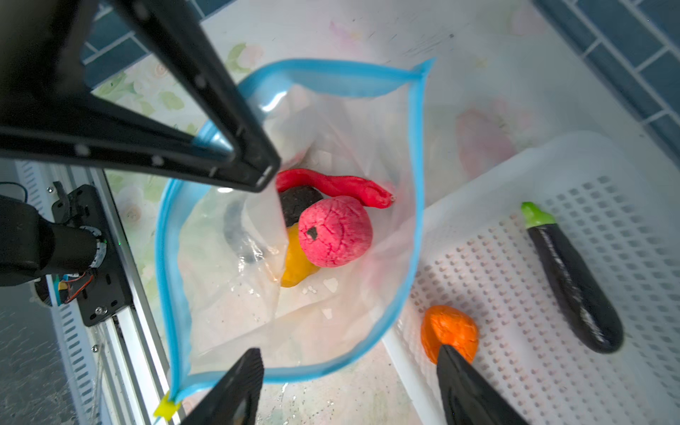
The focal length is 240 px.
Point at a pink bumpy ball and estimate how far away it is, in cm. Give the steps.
Position in the image: (336, 231)
Endpoints: (300, 242), (369, 221)
Span in pixels = √((369 - 300)² + (242 - 221)²) = 72 px
Real span ≈ 6.9 cm
Depth = focal length · real span / span in pixels = 240 · 6.9 / 72 = 23.0 cm
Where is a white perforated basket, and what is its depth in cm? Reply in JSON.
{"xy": [480, 273], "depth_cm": 31.0}
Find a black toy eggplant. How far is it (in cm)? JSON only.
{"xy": [589, 312], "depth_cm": 25.4}
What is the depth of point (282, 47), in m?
0.40
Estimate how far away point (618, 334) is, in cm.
24.5
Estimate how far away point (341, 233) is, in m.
0.21
